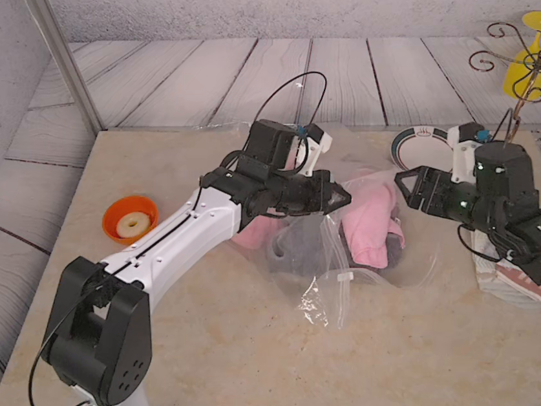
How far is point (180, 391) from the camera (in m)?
0.835
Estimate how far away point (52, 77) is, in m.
1.076
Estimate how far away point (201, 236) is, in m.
0.562
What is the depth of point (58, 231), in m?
1.050
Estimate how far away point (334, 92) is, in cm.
119.9
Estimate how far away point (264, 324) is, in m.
0.907
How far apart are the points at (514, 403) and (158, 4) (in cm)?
100.3
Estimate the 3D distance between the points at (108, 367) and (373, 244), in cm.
51.7
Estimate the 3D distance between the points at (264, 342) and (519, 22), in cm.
78.8
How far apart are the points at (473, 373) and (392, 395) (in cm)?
15.2
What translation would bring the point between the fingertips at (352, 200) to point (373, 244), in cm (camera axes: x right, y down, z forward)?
4.3, 8.2, 4.5
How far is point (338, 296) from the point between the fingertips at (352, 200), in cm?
16.2
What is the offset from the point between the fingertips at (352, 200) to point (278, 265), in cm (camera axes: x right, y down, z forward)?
-12.8, 11.9, 4.2
